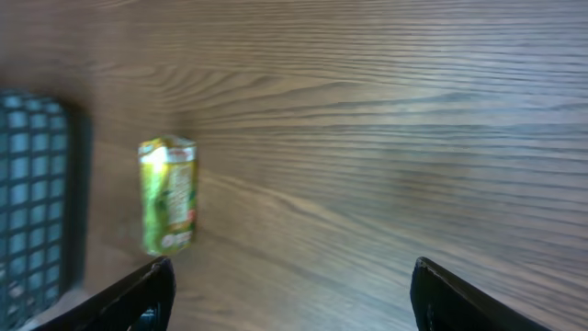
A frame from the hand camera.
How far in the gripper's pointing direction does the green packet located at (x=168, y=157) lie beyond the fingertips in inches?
9.1
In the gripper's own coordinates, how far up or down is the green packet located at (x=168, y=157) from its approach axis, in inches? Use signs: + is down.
2.3
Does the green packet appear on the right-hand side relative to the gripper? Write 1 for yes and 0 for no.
0
